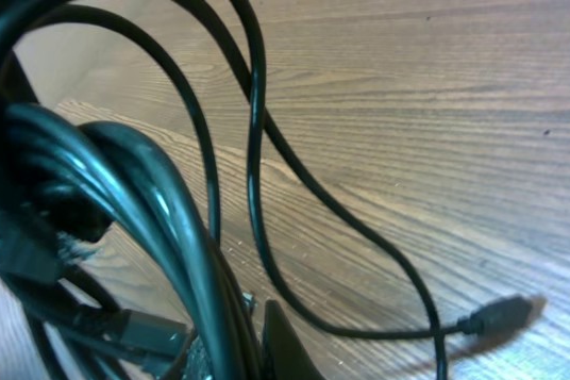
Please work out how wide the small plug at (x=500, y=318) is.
1.6 centimetres

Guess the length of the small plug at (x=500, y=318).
3.8 centimetres

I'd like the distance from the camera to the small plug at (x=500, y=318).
17.6 centimetres

